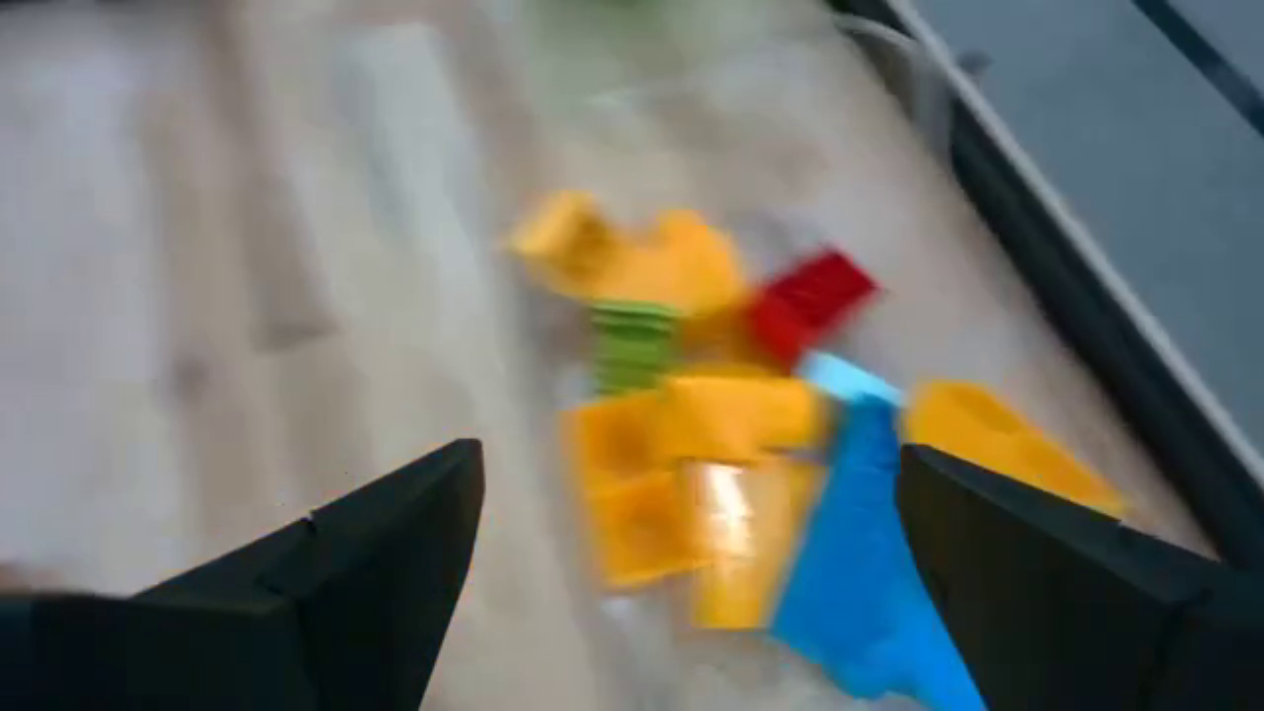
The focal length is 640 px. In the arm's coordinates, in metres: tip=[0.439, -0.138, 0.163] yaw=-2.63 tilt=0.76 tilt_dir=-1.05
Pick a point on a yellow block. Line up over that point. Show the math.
Yellow block: pixel (958, 421)
Where the gripper would land: (667, 547)
Offset right in the picture ≈ 0.100 m
Offset up in the picture ≈ 0.039 m
Picture right, in the arm's axes = (cos(yaw), sin(yaw)) = (cos(-2.63), sin(-2.63)) = (-0.872, -0.490)
Picture up, in the arm's axes = (-sin(yaw), cos(yaw)) = (0.490, -0.872)
Move = offset right · picture right + offset up · picture up = 0.100 · (-0.872, -0.490) + 0.039 · (0.490, -0.872) = (-0.068, -0.083) m
Target = tip + move = (0.439, -0.138) + (-0.068, -0.083) = (0.371, -0.221) m
Distance to move = √((-0.068)² + (-0.083)²) = 0.107 m
Lined up before moving (within 0.02 m)? 0.107 ≥ 0.02, so no
